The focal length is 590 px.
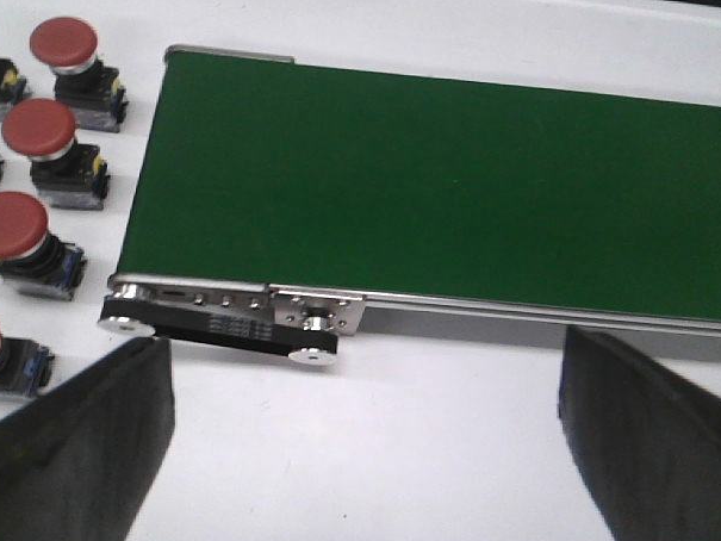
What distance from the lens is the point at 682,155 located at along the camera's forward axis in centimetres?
36.1

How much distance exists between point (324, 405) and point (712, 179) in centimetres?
27.1

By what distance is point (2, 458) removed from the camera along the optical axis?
7.0 cm

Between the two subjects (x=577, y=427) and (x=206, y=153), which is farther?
(x=206, y=153)

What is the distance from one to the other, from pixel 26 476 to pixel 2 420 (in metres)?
0.01

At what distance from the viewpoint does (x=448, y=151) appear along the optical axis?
34.8cm

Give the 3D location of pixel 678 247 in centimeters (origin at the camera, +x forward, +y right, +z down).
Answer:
(33.5, 18.1, -1.3)

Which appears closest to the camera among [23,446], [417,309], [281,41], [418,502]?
[23,446]

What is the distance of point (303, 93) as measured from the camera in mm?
355

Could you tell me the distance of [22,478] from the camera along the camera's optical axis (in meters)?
0.07

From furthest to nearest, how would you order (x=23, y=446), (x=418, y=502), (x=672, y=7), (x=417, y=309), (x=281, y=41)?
(x=672, y=7), (x=281, y=41), (x=418, y=502), (x=417, y=309), (x=23, y=446)

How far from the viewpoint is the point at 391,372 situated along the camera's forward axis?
1.203 feet

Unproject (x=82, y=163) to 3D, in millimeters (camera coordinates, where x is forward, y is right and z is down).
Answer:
(358, -168, -65)

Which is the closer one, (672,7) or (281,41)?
(281,41)

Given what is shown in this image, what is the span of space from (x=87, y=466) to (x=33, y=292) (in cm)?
31.4

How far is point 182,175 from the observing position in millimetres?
325

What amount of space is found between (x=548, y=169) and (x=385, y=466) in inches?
7.82

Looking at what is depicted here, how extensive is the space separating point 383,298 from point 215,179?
0.12 meters

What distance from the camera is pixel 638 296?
321 mm

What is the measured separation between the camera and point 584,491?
0.35m

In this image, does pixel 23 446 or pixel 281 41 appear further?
pixel 281 41

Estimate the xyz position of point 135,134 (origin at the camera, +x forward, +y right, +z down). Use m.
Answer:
(0.413, -0.158, -0.096)

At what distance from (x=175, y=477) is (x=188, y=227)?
0.454 feet
